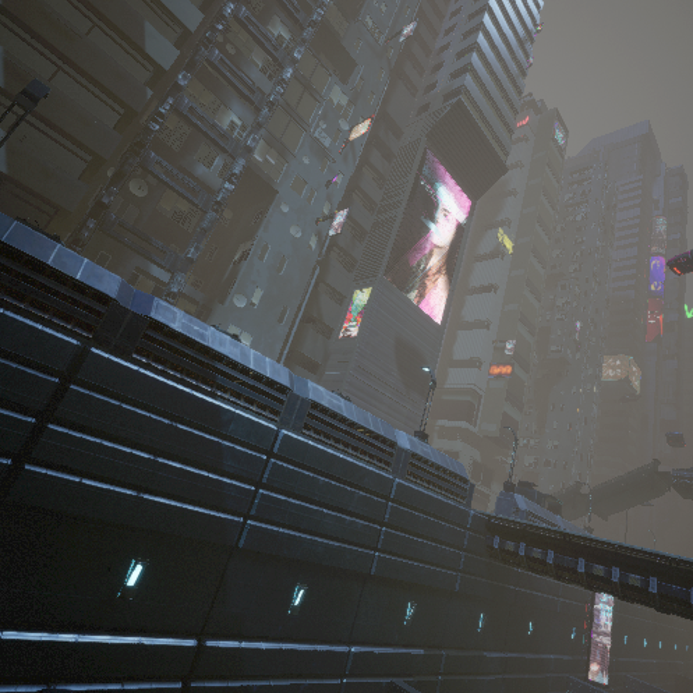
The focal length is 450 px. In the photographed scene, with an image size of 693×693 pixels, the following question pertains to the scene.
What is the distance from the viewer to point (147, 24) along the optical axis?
22.0m

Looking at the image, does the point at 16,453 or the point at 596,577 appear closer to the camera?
the point at 16,453

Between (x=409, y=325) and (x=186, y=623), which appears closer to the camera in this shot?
(x=186, y=623)

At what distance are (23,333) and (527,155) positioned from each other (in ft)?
263

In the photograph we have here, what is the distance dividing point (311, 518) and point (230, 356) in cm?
604

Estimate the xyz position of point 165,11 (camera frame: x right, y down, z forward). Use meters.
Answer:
(-9.11, -16.98, 22.91)

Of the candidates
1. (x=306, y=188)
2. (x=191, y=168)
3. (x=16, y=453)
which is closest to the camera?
(x=16, y=453)

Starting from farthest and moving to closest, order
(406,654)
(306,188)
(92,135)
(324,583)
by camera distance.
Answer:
1. (306,188)
2. (92,135)
3. (406,654)
4. (324,583)

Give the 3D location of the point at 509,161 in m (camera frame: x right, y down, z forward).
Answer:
(27.68, -31.36, 73.05)

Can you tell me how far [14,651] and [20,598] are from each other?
0.98m

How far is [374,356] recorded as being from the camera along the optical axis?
3348 cm

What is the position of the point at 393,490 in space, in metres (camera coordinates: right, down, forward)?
(1.95, 5.75, 17.96)

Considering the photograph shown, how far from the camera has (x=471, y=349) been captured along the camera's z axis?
60770 millimetres

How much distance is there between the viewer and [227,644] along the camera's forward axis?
1303 centimetres

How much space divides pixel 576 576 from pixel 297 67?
35.3 meters

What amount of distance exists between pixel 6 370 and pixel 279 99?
24135mm

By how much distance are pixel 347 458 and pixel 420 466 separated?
4.94 metres

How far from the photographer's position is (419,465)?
19738mm

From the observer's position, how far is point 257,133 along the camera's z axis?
89.8 feet

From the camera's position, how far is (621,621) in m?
34.9

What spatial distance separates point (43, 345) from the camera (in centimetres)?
1049

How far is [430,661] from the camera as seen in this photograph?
18.8 metres

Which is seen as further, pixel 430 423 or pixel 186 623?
pixel 430 423
